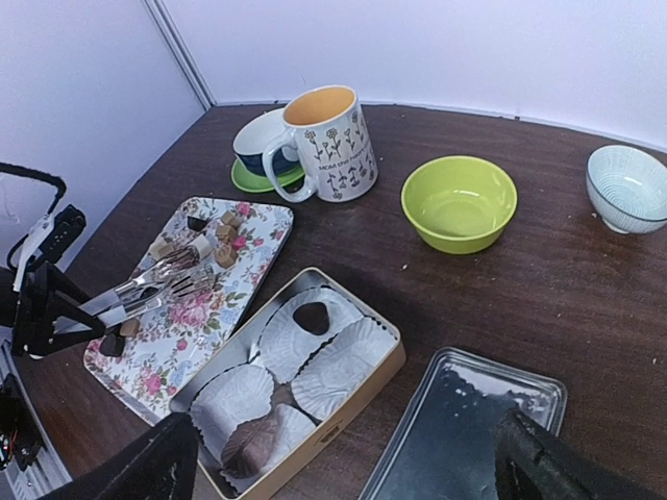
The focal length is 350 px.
finger-to-tin lid at (439, 455) gap (cm): 19.3
finger-to-floral tray at (181, 335) gap (cm): 33.2
sideways alignment to the green bowl at (456, 198) (cm): right: 12.6
end effector approach offset of the green bowl at (456, 198) (cm): 29.6
